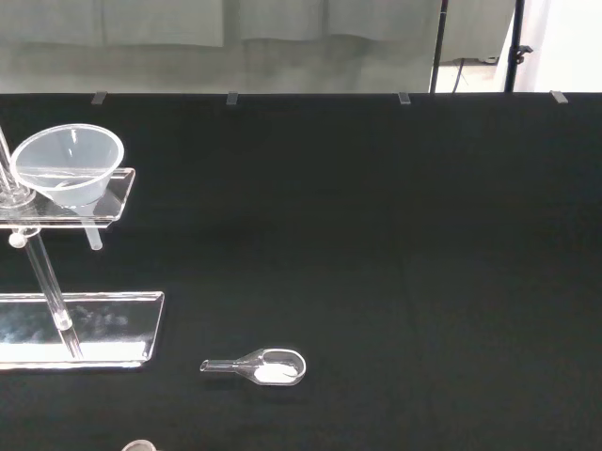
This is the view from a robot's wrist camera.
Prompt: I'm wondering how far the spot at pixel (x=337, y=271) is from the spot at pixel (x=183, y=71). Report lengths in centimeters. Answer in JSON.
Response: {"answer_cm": 96.2}

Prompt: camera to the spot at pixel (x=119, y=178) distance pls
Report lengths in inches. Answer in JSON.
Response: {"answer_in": 20.9}

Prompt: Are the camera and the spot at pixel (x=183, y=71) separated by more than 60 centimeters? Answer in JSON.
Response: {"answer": true}

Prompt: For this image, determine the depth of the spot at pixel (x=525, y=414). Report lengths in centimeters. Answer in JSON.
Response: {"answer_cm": 56.1}

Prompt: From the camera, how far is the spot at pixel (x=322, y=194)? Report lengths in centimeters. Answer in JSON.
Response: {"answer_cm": 82.5}

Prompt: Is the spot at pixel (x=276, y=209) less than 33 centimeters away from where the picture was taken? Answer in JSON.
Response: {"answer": false}

